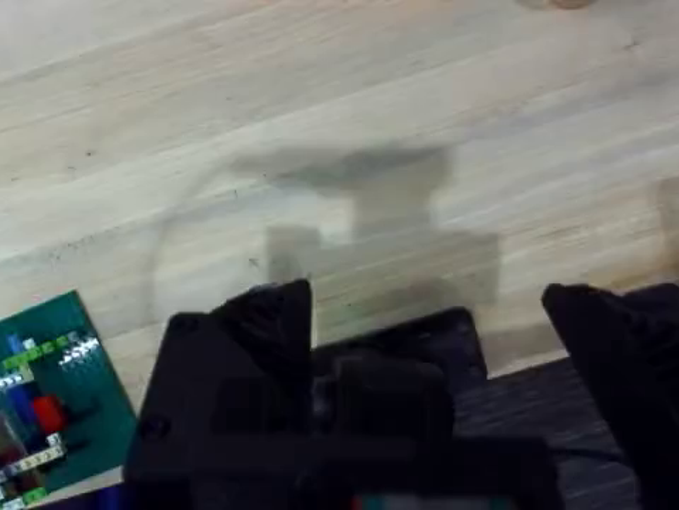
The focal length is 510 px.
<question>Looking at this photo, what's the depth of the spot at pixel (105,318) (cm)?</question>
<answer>43.8 centimeters.</answer>
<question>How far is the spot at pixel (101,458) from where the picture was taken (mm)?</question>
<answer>451 millimeters.</answer>
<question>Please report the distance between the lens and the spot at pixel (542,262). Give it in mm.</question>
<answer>447 millimeters.</answer>
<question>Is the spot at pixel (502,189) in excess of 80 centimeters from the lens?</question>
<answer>No.</answer>
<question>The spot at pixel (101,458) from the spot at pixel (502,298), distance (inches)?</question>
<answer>15.1 inches.</answer>
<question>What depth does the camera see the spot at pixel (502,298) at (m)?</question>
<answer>0.451 meters.</answer>
